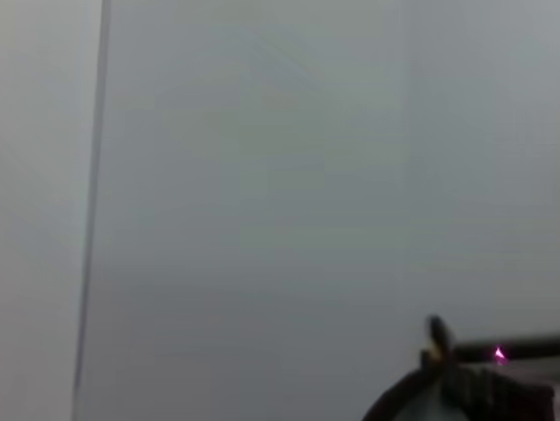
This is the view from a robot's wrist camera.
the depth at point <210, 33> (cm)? 102.8 cm
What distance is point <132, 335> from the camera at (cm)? 97.1 cm
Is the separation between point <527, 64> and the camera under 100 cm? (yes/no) no
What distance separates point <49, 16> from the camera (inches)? 35.9 in
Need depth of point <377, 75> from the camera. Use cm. 101.6 cm
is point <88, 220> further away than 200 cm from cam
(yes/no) no
